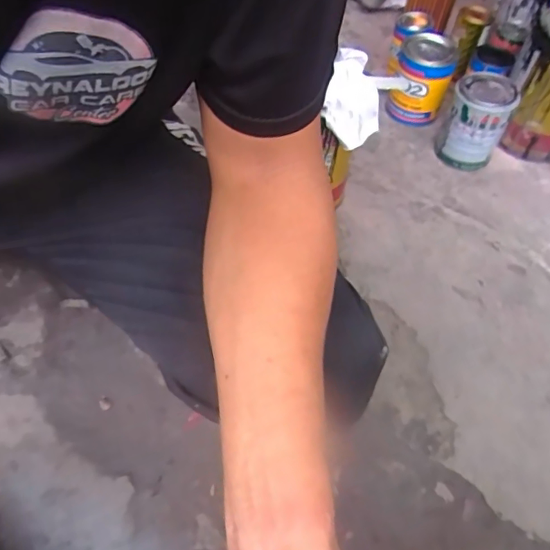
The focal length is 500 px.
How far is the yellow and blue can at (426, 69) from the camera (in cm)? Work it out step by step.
Endpoints: (433, 32), (407, 124)
True size ~ 18.4 cm
Size in the image = sqrt((433 - 407)**2 + (124 - 32)**2) = 96 px
Depth = focal length * true size / size in the image = 500 * 18.4 / 96 = 95.8 cm
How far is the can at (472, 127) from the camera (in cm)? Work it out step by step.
Endpoints: (499, 74), (453, 166)
True size ~ 18.1 cm
Size in the image = sqrt((499 - 453)**2 + (166 - 74)**2) = 103 px
Depth = focal length * true size / size in the image = 500 * 18.1 / 103 = 87.9 cm
